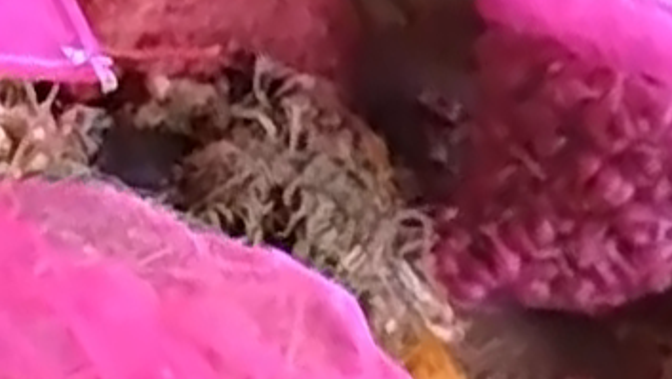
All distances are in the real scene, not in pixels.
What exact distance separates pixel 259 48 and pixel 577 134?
15.18 inches

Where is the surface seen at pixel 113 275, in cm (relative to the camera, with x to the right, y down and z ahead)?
(-8.9, 3.4, 54.1)

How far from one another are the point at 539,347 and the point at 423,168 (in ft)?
1.251

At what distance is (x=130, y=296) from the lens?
1.803ft

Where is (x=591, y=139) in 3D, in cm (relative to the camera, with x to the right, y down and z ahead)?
(23.7, -4.7, 129.3)

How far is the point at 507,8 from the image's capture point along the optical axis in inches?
53.88

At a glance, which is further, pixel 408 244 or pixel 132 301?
pixel 408 244

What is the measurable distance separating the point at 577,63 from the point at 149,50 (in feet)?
1.441

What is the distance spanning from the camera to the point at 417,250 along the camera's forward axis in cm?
133.5

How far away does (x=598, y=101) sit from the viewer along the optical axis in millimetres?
1295

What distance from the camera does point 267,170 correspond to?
50.98 inches

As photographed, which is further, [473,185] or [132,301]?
[473,185]

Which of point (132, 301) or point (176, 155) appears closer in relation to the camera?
point (132, 301)

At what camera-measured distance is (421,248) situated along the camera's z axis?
133.8 centimetres

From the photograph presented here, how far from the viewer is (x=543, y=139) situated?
4.284 feet

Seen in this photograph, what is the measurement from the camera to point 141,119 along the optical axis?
4.656 ft

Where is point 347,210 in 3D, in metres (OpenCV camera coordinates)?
(0.010, 0.020, 1.299)

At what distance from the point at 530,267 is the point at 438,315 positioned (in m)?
0.102

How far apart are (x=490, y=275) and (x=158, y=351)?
774mm

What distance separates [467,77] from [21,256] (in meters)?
1.126

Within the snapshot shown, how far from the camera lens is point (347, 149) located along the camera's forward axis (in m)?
1.417
